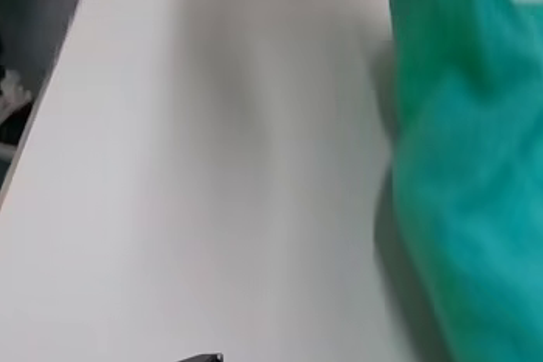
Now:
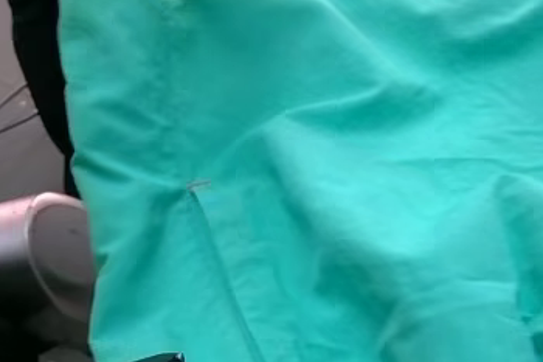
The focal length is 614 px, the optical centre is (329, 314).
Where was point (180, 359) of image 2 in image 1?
on the gripper
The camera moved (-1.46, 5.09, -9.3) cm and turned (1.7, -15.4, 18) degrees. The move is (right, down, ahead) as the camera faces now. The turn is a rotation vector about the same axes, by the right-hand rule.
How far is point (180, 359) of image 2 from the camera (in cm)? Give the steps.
Match in image 1: it moves with the camera, so can't triangulate
Depth by eye: about 10.0 cm
